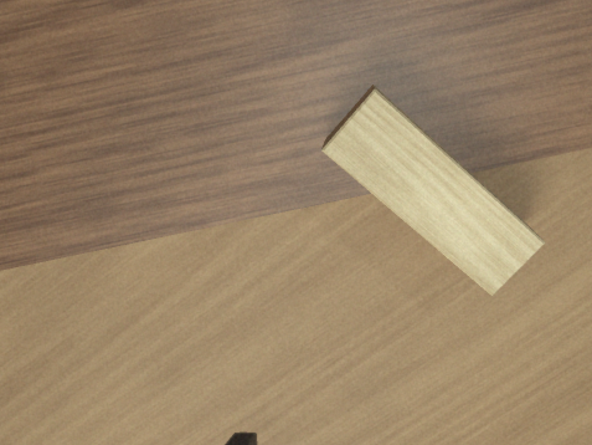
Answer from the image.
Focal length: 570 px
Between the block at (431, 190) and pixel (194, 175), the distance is 100 mm.
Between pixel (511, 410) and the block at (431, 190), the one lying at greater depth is pixel (511, 410).
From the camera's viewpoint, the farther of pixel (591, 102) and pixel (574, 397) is pixel (574, 397).
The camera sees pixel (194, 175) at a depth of 248 mm.
